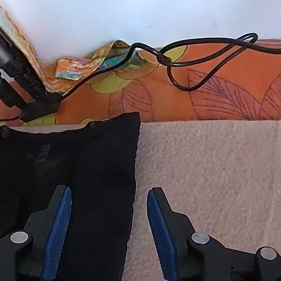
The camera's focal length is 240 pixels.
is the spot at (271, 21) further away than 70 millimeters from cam yes
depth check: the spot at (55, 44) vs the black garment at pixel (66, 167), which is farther the spot at (55, 44)
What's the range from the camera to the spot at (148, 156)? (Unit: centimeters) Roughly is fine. about 17 centimeters
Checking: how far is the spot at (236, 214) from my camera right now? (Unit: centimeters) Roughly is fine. about 13 centimeters
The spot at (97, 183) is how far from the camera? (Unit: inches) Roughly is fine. about 6 inches
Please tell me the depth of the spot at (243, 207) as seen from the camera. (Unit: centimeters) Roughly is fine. about 13 centimeters
